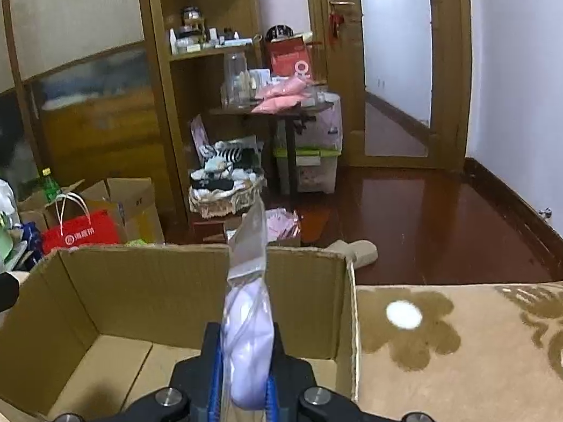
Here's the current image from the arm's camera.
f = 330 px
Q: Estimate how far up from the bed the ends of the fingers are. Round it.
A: around 13 centimeters
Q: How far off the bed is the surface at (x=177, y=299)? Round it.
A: around 6 centimeters
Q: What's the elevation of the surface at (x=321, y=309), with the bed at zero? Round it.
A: around 6 centimeters
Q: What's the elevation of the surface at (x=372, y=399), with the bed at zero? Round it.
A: around 0 centimeters
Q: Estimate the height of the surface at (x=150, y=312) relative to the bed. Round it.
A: around 4 centimeters
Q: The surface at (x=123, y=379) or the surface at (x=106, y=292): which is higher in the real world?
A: the surface at (x=106, y=292)
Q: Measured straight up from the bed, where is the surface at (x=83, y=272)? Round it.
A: around 8 centimeters
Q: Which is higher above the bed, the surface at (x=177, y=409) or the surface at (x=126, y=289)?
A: the surface at (x=177, y=409)
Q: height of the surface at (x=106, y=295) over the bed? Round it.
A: around 6 centimeters
